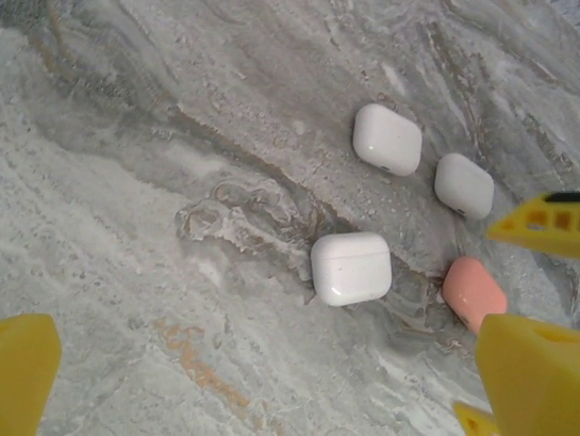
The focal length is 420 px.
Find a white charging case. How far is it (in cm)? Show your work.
Position in the image: (351, 262)
Edge pixels: (348, 234), (354, 302)
Span in pixels = √((354 − 348)² + (302 − 234)²) = 68 px
Physical span ≈ 4.2 cm
Distance = focal length × physical span / span in pixels = 420 × 4.2 / 68 = 25.9 cm
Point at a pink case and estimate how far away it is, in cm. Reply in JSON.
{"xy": [471, 291], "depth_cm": 31.4}
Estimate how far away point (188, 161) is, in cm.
24.4
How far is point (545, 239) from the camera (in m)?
0.216
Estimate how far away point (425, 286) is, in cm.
31.9
